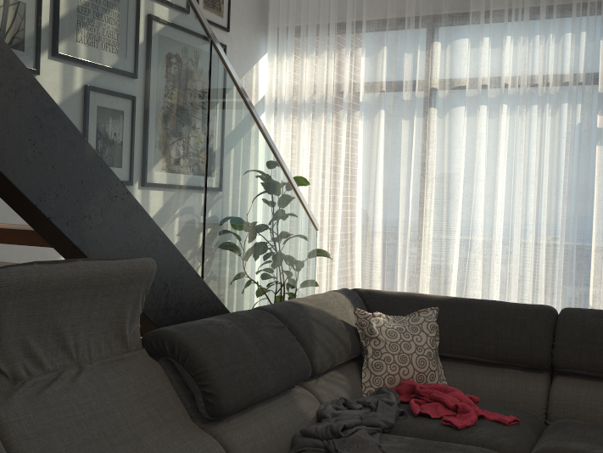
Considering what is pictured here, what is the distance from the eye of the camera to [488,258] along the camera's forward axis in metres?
4.80

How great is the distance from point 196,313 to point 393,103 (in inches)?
114

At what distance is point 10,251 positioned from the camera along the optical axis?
3.44 metres

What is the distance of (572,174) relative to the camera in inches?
183

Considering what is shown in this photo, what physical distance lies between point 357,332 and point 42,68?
5.73 feet

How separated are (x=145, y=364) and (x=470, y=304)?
170cm

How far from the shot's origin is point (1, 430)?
1.63 metres

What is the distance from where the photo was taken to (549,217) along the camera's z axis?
15.3 feet

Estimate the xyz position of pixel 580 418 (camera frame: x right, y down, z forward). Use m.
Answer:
(1.08, 0.74, 2.96)

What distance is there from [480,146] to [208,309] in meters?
2.80

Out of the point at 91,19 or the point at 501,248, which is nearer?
the point at 91,19

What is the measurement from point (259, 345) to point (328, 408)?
0.37 metres

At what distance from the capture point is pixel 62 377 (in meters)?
1.88

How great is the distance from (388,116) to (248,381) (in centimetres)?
311

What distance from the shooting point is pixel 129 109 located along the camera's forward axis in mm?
2362

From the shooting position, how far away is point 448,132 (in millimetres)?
4999

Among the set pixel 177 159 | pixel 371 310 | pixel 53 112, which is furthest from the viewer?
pixel 371 310

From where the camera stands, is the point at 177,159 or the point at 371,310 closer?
the point at 177,159

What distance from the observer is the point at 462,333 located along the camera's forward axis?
3250 mm

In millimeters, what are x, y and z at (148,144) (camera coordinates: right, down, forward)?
(-504, -270, 2464)

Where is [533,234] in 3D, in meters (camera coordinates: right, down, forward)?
(1.43, 0.05, 4.69)

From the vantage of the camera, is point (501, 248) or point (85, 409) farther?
point (501, 248)

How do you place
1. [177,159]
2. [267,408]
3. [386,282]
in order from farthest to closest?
[386,282], [177,159], [267,408]
